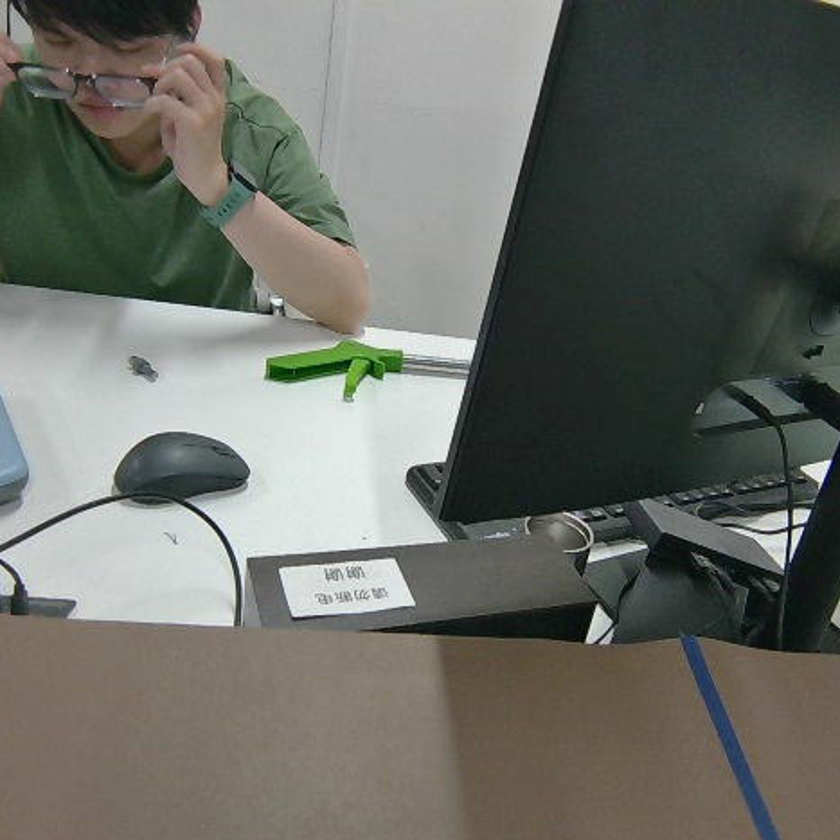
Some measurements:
Would nudging the mouse rightward in the camera's view give it more room from the cup?
[a] no [b] yes
Answer:
[a]
If the image is rotated 180 degrees, which side of the cup does the black monitor end up on: left or right?
[a] right [b] left
Answer:
[b]
Numbering them 1 and 2 from the left in this photo, which gets number 1, the black monitor or the mouse?
[a] the mouse [b] the black monitor
Answer:
[a]
First claim: the mouse is closer to the camera than the black monitor. Second claim: the black monitor is closer to the camera than the mouse. Which should be rejected, the first claim or the second claim?
[a] the second claim [b] the first claim
Answer:
[b]
If a curtain were drawn across the photo starting from the left edge, would the keyboard near (752, 495) be hidden before the centre is?
[a] no [b] yes
Answer:
[a]
